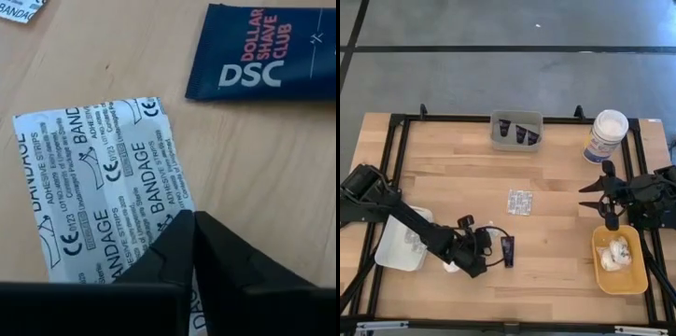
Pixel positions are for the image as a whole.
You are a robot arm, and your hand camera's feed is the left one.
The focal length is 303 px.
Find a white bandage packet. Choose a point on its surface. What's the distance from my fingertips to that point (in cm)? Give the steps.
Where the fingertips would meet: at (191, 223), depth ≈ 11.0 cm
White bandage packet: at (100, 177), depth ≈ 11.7 cm
Ahead = object depth - fingertip depth = 11.7 - 11.0 = 0.7 cm
Right of the fingertips ≈ -3.4 cm
Down from the fingertips ≈ -1.6 cm
Total distance = sqrt(ahead^2 + right^2 + down^2) = sqrt(0.7^2 + (-3.4)^2 + (-1.6)^2) = 3.8 cm
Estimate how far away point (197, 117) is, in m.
0.122
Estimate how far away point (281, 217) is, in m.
0.109
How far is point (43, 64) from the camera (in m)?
0.139
